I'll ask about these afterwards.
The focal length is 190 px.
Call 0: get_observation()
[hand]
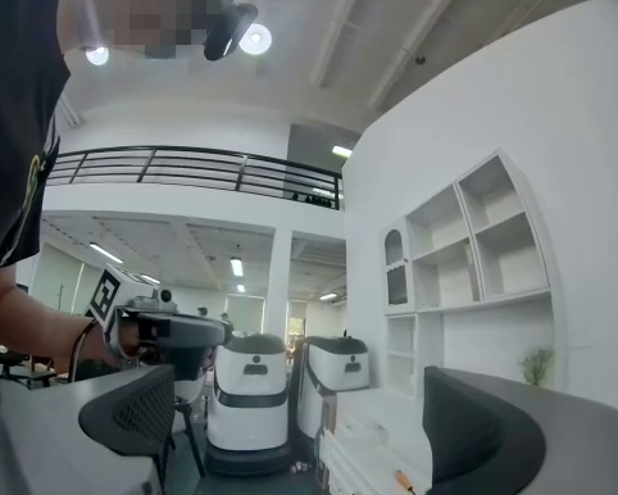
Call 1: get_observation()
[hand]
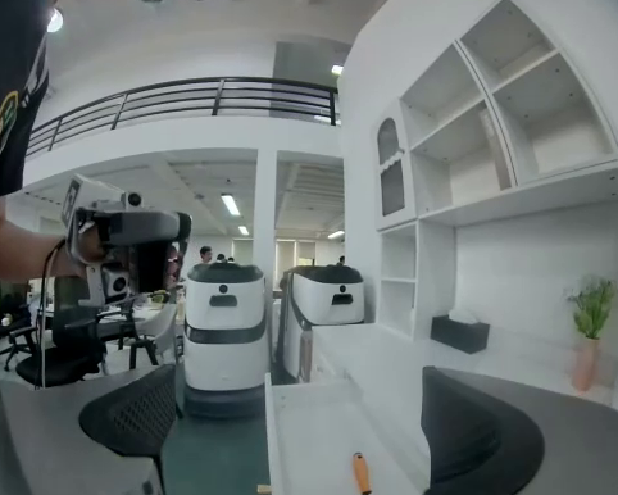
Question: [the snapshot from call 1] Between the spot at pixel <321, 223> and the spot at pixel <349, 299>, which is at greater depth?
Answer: spot at pixel <321, 223>

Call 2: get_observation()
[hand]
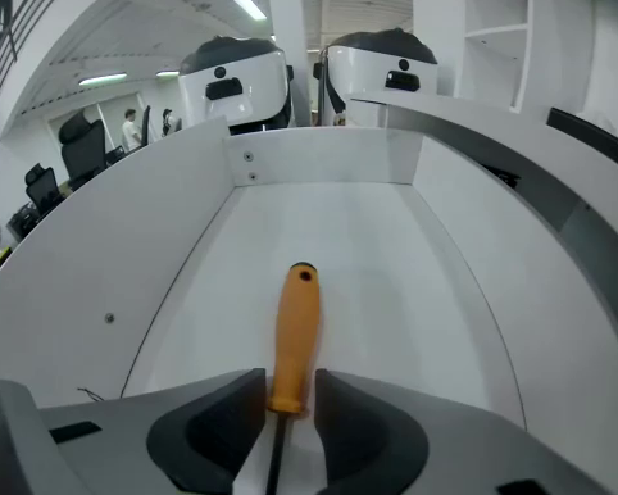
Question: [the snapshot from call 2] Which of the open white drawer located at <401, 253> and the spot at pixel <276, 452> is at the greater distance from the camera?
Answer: open white drawer located at <401, 253>

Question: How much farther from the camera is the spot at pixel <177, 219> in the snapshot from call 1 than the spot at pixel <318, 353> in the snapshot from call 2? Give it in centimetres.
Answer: 5

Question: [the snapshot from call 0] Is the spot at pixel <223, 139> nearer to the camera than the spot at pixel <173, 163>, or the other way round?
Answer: spot at pixel <173, 163>

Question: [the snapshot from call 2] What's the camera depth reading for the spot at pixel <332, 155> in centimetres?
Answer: 27

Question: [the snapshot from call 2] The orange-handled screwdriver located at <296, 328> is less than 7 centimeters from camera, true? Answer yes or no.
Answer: No.

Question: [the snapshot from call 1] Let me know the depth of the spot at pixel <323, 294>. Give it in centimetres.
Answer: 125

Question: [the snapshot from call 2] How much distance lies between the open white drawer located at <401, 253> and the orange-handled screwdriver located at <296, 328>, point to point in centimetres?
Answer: 12

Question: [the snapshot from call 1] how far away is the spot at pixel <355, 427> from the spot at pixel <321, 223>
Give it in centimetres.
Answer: 427

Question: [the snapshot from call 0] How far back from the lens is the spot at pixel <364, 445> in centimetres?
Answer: 55

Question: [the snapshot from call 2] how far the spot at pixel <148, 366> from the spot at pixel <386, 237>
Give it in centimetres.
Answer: 24

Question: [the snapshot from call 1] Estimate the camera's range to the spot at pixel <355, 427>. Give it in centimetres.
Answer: 37

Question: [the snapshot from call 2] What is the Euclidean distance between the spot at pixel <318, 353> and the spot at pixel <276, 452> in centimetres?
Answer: 6

